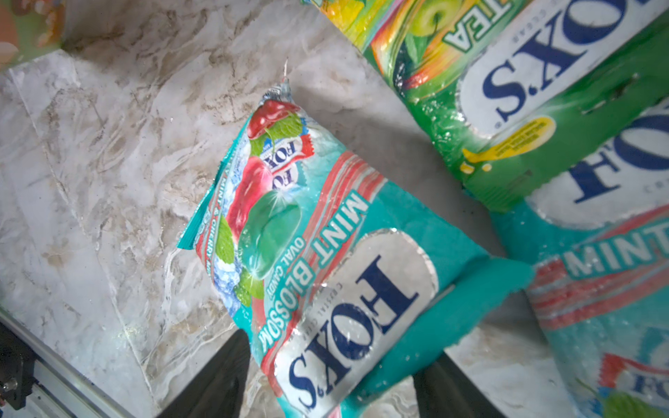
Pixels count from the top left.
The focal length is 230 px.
the point at [485, 324] depth estimate ... 5.0 inches.
the point at [95, 160] distance from lens ... 9.2 inches.
the point at [514, 49] distance to camera ... 3.8 inches.
